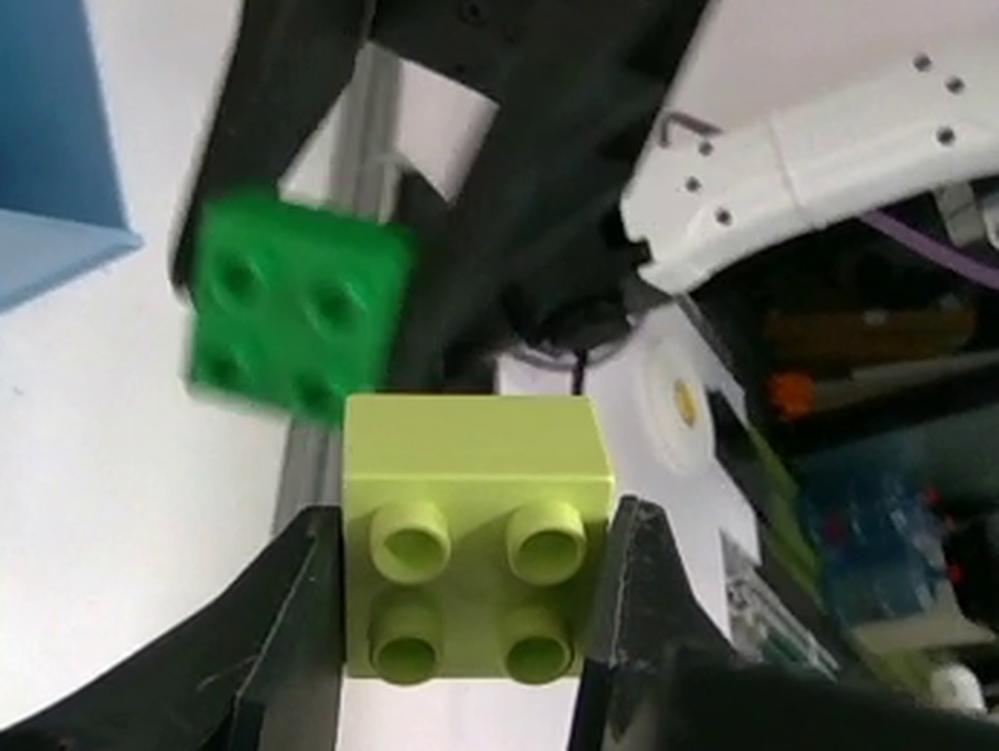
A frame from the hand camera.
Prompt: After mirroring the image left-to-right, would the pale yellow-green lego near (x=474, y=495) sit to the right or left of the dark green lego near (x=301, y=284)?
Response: left

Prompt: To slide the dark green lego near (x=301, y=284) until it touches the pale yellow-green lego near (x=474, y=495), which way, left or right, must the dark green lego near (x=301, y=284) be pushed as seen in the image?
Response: right

